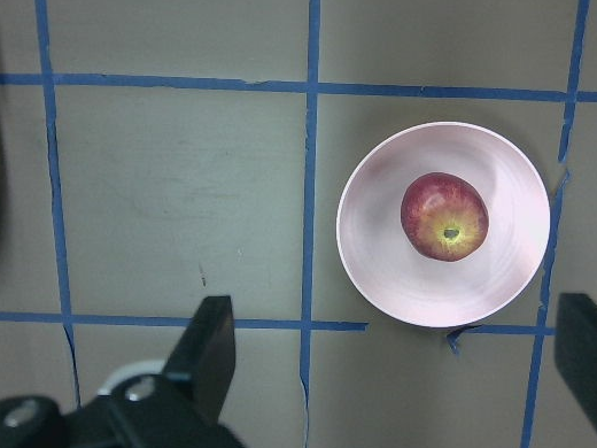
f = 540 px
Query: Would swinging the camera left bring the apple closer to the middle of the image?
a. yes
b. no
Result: b. no
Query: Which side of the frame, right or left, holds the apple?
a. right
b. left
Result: a. right
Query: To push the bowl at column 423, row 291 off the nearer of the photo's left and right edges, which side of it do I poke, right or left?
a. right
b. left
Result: b. left
